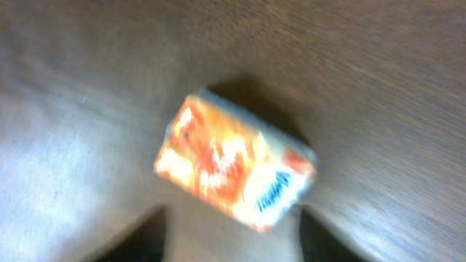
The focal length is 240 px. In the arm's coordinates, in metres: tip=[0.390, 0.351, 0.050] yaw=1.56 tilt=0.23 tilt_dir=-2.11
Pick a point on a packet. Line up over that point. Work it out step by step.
Packet: at (231, 159)
Spot straight below the gripper: (241, 183)
Offset right in the image ≈ -0.005 m
Offset up in the image ≈ 0.012 m
Image right, in the arm's axes = (cos(yaw), sin(yaw)) = (cos(1.56), sin(1.56)) = (0.011, 1.000)
Image up, in the arm's axes = (-sin(yaw), cos(yaw)) = (-1.000, 0.011)
Move = offset right × image right + offset up × image up = -0.005 × (0.011, 1.000) + 0.012 × (-1.000, 0.011) = (-0.012, -0.005) m
New position = tip + move = (0.390, 0.351) + (-0.012, -0.005) = (0.378, 0.346) m
Distance to move = √((-0.012)² + (-0.005)²) = 0.013 m
Lined up already (within 0.02 m)? 0.013 < 0.02, so yes
